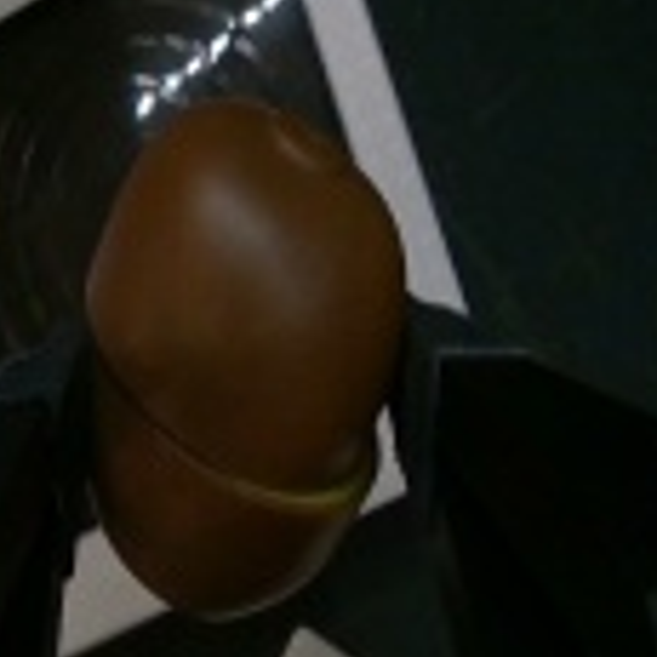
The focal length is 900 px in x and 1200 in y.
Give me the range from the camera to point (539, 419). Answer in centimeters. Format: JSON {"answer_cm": 10.5}
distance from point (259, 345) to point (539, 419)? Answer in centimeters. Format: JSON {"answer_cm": 3.4}
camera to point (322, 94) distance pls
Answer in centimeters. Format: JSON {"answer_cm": 26.1}
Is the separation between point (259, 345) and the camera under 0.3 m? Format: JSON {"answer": true}
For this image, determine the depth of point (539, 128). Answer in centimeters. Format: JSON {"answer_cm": 26.5}
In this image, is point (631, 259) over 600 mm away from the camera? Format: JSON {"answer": false}
